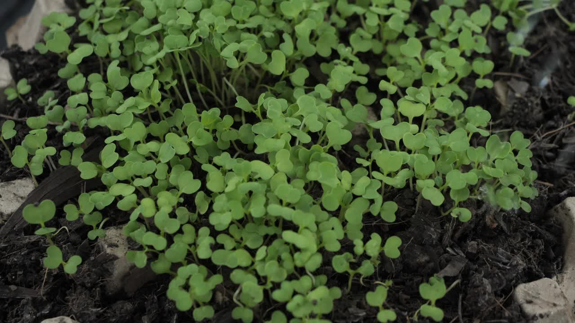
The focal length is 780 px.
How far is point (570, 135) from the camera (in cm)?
45.8
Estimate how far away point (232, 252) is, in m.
0.356
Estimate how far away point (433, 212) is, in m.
0.402
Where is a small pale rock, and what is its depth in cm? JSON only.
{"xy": [119, 251], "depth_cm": 38.6}
